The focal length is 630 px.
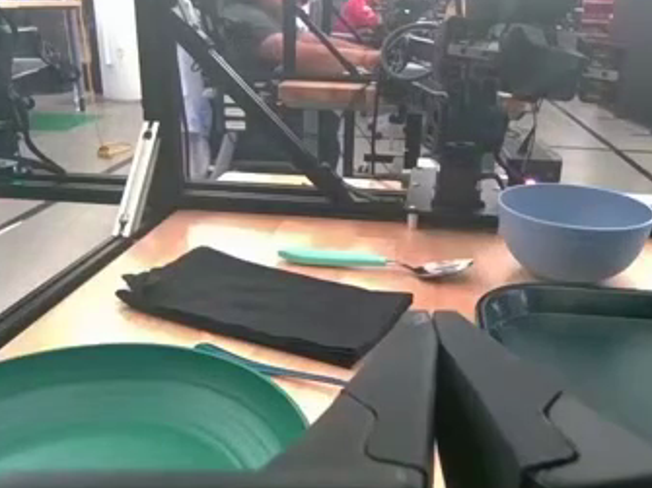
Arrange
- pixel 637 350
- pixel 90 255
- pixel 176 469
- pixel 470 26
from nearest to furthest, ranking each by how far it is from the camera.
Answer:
pixel 176 469
pixel 637 350
pixel 470 26
pixel 90 255

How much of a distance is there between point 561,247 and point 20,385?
42.6cm

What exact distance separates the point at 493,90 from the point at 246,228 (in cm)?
31.6

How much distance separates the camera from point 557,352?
0.465 metres

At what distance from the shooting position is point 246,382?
1.249 feet

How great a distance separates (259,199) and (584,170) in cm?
344.8

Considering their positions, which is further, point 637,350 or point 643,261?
point 643,261

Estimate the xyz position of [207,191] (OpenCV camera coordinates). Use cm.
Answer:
(-14.8, -6.7, 81.8)

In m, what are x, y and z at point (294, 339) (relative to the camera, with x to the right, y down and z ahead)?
(-0.022, 0.070, 0.472)

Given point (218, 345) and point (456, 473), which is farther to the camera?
point (218, 345)

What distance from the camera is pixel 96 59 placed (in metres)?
4.610

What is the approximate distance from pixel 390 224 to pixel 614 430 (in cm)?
68.9

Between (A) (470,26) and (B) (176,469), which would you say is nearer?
(B) (176,469)

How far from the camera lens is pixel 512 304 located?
0.517 m

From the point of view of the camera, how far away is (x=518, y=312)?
518 mm

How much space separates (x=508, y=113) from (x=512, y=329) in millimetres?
316

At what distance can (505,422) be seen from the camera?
67 mm

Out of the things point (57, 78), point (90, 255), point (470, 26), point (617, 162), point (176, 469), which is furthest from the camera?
point (617, 162)

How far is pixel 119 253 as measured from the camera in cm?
66.7

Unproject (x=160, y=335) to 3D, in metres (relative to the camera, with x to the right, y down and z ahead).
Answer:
(-0.126, 0.070, 0.500)

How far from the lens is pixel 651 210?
1.902 feet

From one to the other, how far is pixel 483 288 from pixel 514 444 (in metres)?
0.536

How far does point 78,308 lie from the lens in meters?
0.545
